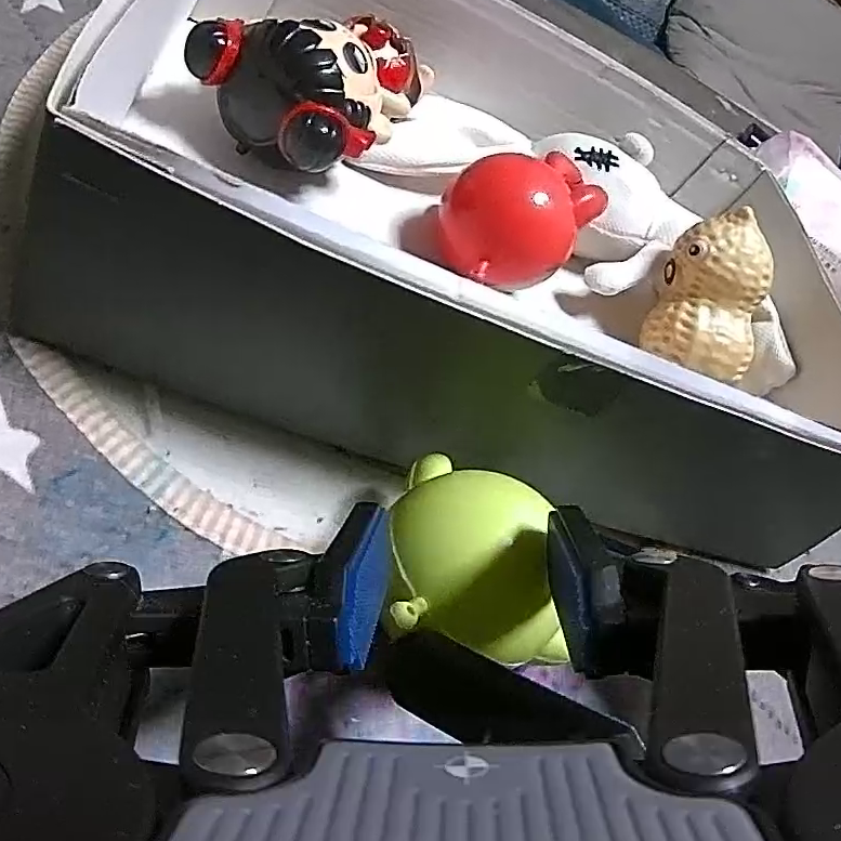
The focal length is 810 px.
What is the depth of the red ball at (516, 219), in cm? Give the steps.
Actual span ≈ 4.7 cm
Edges: (460, 174), (567, 259)
Span in the image = √((567 − 460)² + (259 − 174)²) = 137 px
Distance = focal length × actual span ÷ span in the image = 810 × 4.7 ÷ 137 = 27.8 cm
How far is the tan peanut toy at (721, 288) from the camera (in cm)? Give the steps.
Actual span ≈ 4.2 cm
Edges: (661, 269), (761, 302)
Span in the image = √((761 − 661)² + (302 − 269)²) = 105 px
Distance = focal length × actual span ÷ span in the image = 810 × 4.2 ÷ 105 = 32.4 cm
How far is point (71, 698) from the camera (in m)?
0.063
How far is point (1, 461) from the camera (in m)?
0.164
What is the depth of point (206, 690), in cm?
7.0
